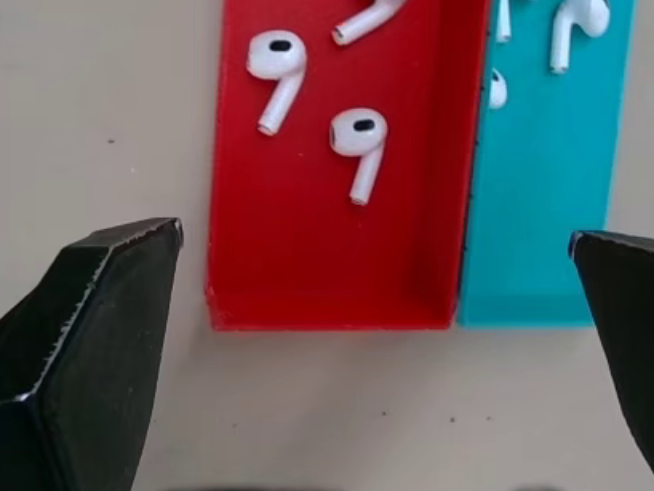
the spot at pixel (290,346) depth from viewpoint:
8.5in.
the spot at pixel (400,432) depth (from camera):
9.2in.
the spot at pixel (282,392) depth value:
8.6in.
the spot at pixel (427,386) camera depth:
9.2in.
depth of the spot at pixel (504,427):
9.5in.
